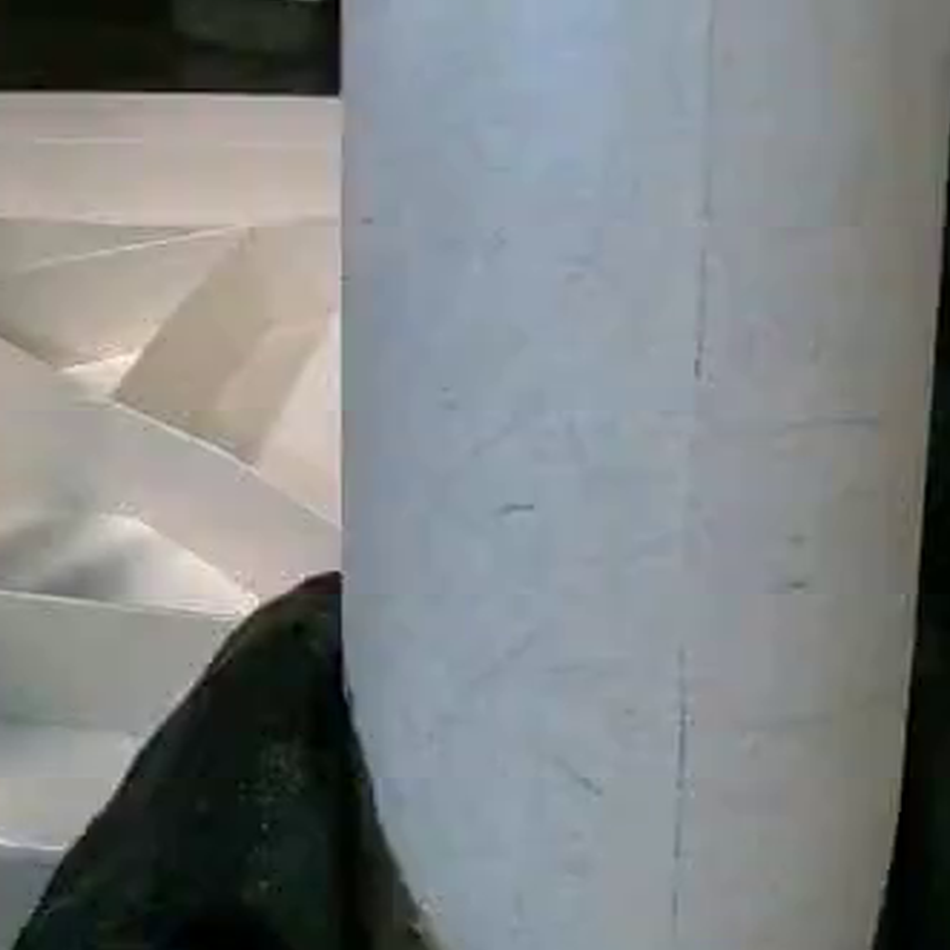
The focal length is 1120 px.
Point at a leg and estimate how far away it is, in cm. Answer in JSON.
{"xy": [641, 475], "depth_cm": 6.3}
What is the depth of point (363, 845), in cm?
7.7
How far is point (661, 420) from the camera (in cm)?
6.3
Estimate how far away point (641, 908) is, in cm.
6.8
